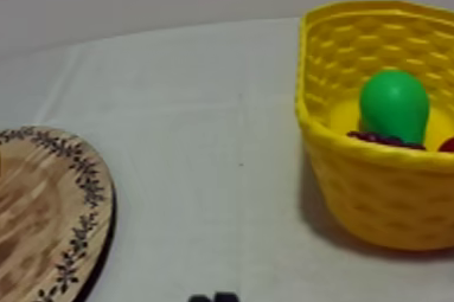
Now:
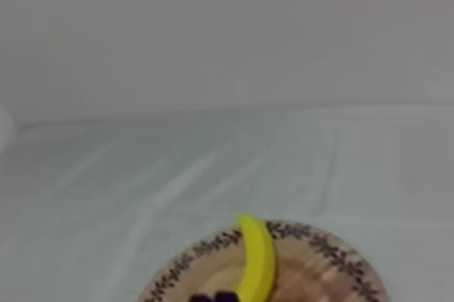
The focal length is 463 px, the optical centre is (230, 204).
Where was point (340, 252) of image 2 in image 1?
[61, 140]
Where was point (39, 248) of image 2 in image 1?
out of view
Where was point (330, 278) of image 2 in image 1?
[48, 165]
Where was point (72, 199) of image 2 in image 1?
out of view
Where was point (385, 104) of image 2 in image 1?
[128, 36]
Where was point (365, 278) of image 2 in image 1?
[83, 156]
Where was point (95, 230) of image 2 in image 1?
out of view
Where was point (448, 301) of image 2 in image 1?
[179, 165]
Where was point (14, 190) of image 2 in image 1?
out of view
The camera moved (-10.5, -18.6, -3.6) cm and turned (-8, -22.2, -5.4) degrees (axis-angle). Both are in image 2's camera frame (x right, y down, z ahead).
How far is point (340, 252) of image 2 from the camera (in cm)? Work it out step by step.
Match in image 1: (61, 140)
Lens distortion: too large to triangulate
Depth: about 48.8 cm
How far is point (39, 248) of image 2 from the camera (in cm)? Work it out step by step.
Match in image 1: out of view, so can't triangulate
Depth: about 67.2 cm
